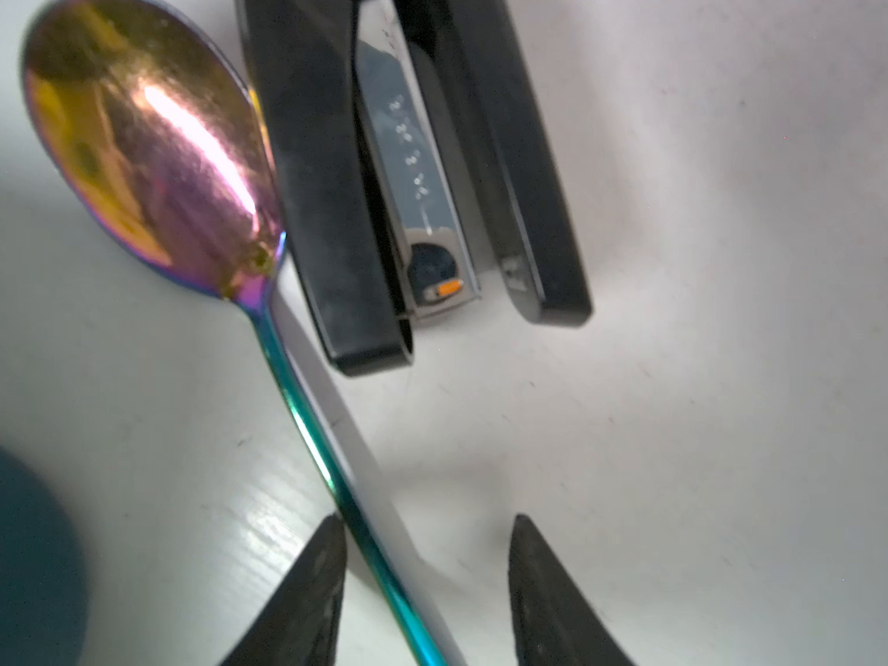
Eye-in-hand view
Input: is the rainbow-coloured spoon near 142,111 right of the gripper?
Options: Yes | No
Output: No
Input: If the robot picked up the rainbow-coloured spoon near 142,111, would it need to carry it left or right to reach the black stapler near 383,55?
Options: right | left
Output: right
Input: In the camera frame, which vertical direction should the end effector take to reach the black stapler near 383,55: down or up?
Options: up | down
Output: up
